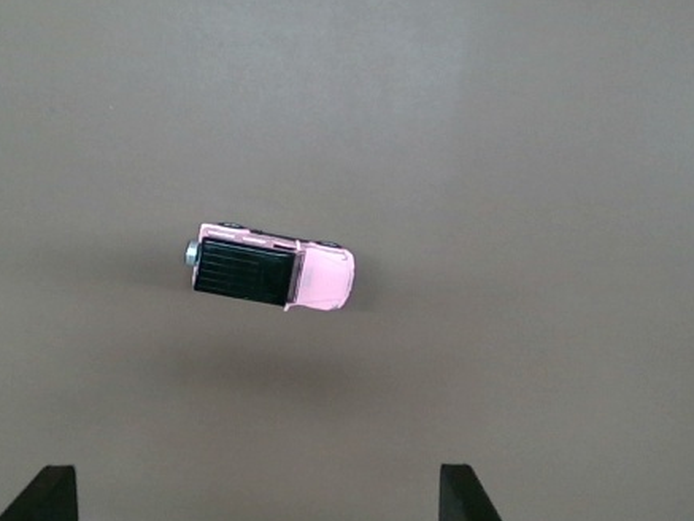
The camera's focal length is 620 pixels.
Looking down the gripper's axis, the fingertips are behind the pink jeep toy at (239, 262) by 12 in.
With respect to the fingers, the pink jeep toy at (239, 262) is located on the left.
